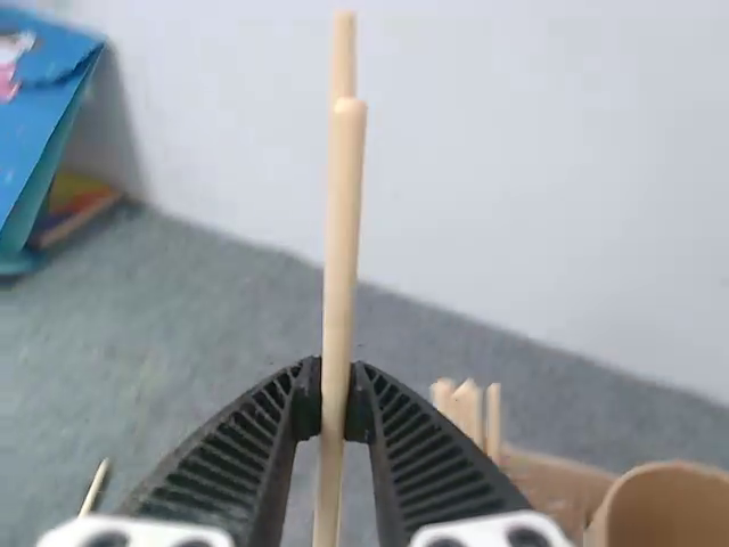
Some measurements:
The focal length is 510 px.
Input: i need the depth for the basket located at x=547, y=479
Output: 228 mm.
Input: Estimate the camera's range to the surface at x=83, y=204.
Output: 611 mm.
Input: Given the surface at x=644, y=376 and the surface at x=702, y=132, return the one farther from the camera.
Output: The surface at x=644, y=376.
Input: The surface at x=81, y=513 is how far from the basket located at x=547, y=479?
Output: 311 mm.
Input: which one closer to camera, the surface at x=81, y=513 or the surface at x=206, y=313?
Output: The surface at x=81, y=513.
Input: How far does the surface at x=71, y=50 lie from the point of view of this shot?
Output: 520 mm.
